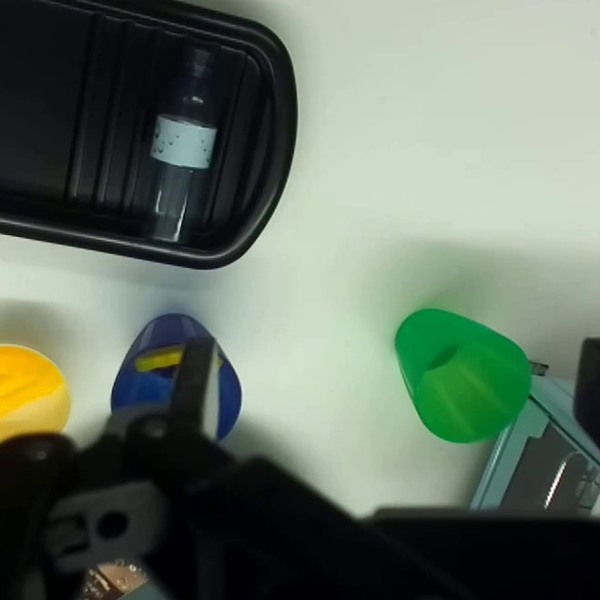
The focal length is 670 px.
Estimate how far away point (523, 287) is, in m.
0.493
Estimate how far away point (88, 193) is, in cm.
42.9
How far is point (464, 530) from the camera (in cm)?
9.3
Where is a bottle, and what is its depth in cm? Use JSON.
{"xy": [182, 143], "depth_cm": 38.9}
